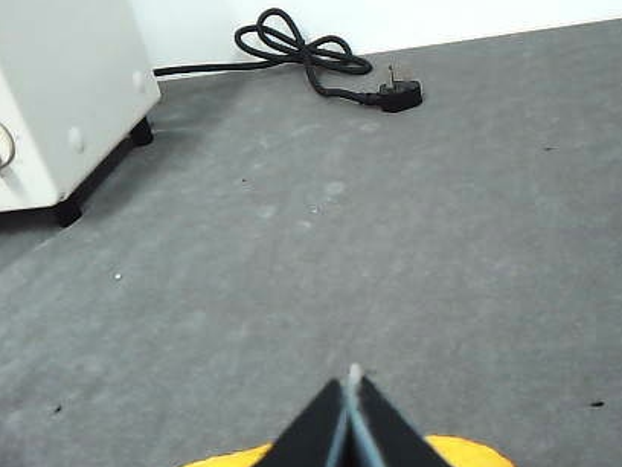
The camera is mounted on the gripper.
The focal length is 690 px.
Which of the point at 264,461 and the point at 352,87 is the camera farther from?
the point at 352,87
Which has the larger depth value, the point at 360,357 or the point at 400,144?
the point at 400,144
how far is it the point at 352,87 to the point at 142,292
33.6 cm
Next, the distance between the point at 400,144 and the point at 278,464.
45.9 cm
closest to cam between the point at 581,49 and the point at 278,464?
the point at 278,464
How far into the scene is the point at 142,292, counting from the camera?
41.6 cm
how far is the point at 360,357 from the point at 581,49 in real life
44.6 cm
